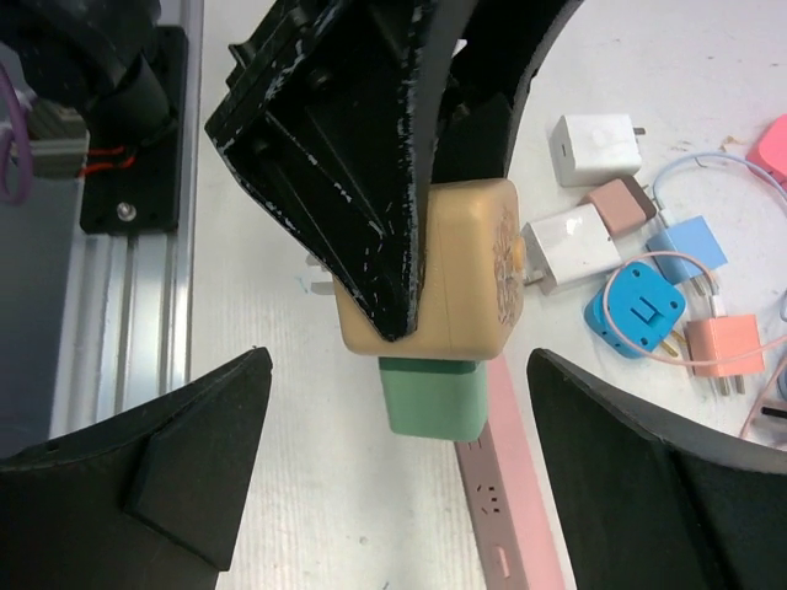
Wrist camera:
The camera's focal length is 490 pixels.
Distance of the tan socket cube at pixel (474,279) from the lens?
Answer:
The tan socket cube at pixel (474,279) lies at roughly 14.7 cm from the camera.
Estimate the straight-line distance from the gripper tips to the green block.
Answer:
The Euclidean distance from the gripper fingertips to the green block is 4.9 cm.
Is the socket strip at pixel (514,540) at a distance of less than 30 cm from the tips of the gripper fingers? Write 1 for yes and 0 for no.
Answer:
1
how much left or right till im lined up with the tan socket cube at pixel (474,279)
Answer:
Centering the tool tip on the tan socket cube at pixel (474,279) calls for a sideways translation of 2.3 cm to the right.
